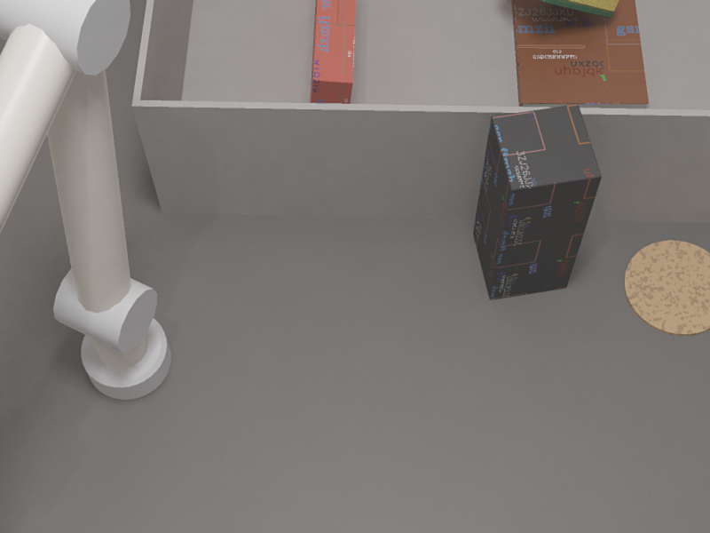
<question>Between the coaster at pixel (670, 287) and the box at pixel (534, 200), which is nearer the lens?</question>
<answer>The box.</answer>
<question>More than 200 cm between the camera and the surface at (160, 104)?</question>
<answer>Nope.</answer>
<question>Does the camera see the surface at (533, 63) at a greater distance than the surface at (1, 165)?</question>
<answer>Yep.</answer>
<question>how far away is the box at pixel (534, 200) from the surface at (160, 104)</question>
<answer>About 31.8 cm.</answer>
<question>Depth to the surface at (511, 43), please.</question>
<answer>About 123.4 cm.</answer>
